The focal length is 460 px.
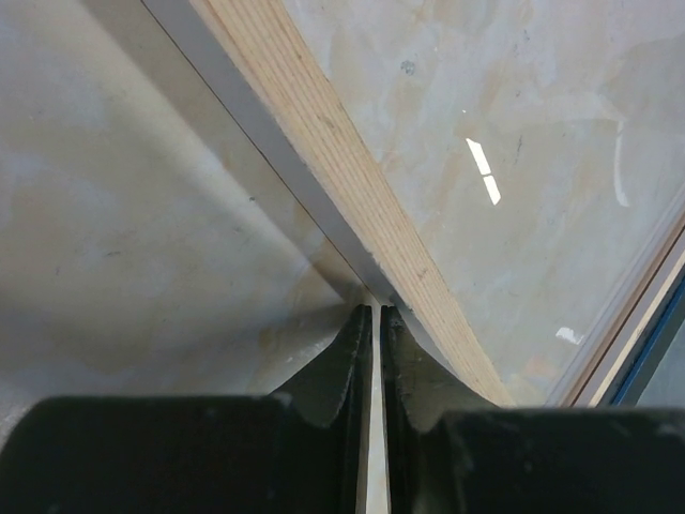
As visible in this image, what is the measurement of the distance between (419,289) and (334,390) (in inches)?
2.73

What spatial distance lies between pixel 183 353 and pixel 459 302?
111 millimetres

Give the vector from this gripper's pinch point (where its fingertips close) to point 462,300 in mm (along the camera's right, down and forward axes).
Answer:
(39, -2, 38)

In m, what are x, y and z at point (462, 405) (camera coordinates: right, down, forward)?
(0.020, 0.024, 0.075)

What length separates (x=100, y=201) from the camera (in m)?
0.096

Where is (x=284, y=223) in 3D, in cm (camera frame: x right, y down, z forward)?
(-1.5, -0.9, 12.3)

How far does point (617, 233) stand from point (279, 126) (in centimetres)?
24.4

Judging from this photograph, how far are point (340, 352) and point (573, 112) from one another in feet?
0.528

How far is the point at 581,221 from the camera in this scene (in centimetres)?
23.2

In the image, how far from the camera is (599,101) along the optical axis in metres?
0.205

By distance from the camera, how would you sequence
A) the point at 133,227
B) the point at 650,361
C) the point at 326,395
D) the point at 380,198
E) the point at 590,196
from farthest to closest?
the point at 650,361 > the point at 590,196 > the point at 380,198 > the point at 133,227 > the point at 326,395

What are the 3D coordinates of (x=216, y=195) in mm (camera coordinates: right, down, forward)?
(-29, -14, 110)

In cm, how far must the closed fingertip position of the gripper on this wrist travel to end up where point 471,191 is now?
6.0

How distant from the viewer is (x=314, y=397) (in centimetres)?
7.7

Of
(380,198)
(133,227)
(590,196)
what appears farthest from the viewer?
(590,196)

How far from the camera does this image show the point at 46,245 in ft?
0.306

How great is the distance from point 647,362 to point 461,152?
1.119 ft

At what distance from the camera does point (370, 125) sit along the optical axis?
0.131m

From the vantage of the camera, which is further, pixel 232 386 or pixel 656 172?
pixel 656 172

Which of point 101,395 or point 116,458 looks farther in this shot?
point 101,395

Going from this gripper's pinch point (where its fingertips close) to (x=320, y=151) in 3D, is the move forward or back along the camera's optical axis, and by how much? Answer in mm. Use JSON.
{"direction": "back", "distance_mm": 41}

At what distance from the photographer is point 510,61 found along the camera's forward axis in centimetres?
15.8

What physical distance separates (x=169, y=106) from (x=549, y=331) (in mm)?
224

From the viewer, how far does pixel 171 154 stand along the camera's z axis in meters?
0.101

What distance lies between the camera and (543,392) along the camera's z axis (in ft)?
0.871

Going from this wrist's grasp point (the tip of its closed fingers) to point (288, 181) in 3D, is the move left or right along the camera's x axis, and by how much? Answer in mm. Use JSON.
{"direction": "left", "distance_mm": 24}

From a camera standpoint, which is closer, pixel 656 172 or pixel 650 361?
pixel 656 172
